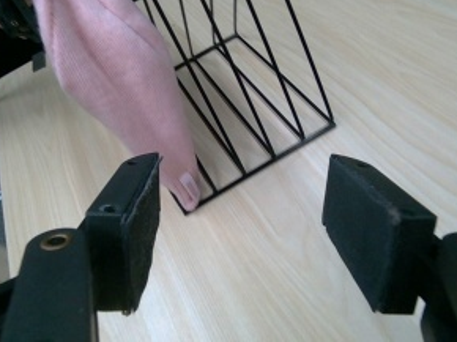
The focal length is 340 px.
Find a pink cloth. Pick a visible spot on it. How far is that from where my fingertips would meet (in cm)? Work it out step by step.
Where the fingertips would meet: pixel (235, 179), depth ≈ 11.2 cm
Pink cloth: pixel (106, 52), depth ≈ 21.3 cm
Forward = object depth - fingertip depth = 21.3 - 11.2 = 10.1 cm
Right of the fingertips ≈ -7.3 cm
Down from the fingertips ≈ -7.1 cm
Distance = sqrt(forward^2 + right^2 + down^2) = sqrt(10.1^2 + (-7.3)^2 + (-7.1)^2) = 14.3 cm
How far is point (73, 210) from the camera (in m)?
0.341
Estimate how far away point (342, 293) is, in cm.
23.6
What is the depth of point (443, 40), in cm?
33.5
